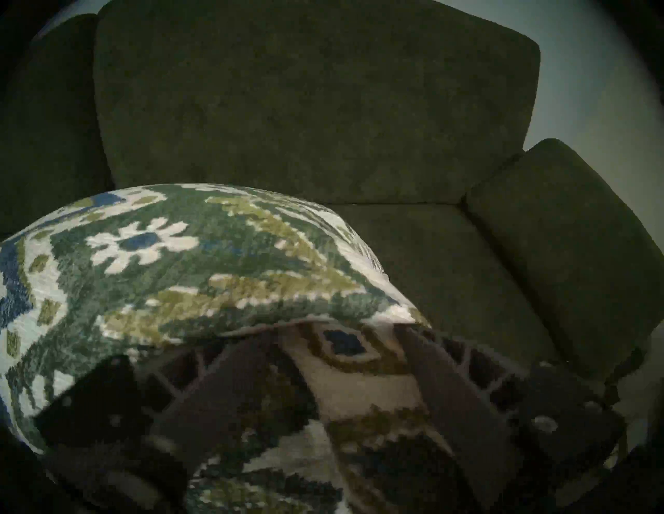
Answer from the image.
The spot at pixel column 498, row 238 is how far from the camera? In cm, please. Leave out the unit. 52.4
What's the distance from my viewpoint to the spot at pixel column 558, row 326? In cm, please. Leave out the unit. 39.2
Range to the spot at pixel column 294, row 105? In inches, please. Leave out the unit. 16.8
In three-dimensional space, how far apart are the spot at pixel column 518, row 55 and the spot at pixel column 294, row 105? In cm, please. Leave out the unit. 53.0
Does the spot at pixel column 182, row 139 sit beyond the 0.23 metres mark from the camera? Yes
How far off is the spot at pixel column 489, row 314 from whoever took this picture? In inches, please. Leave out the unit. 17.3
